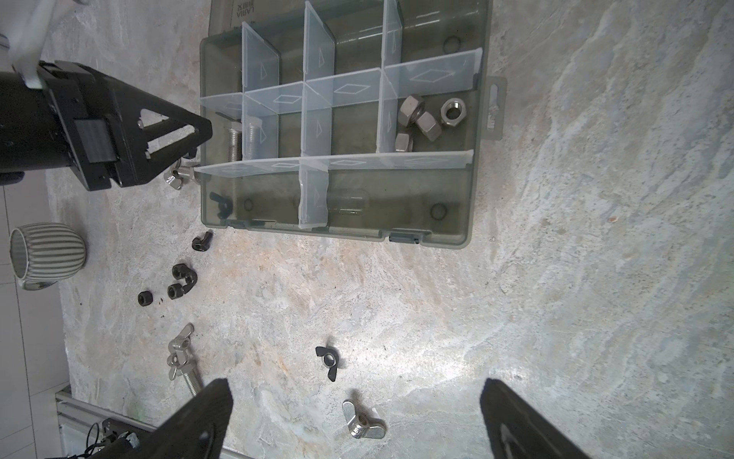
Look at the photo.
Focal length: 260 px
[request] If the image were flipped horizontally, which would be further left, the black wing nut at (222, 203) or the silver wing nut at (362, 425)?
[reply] The silver wing nut
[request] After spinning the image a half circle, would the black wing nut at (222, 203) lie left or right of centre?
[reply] Right
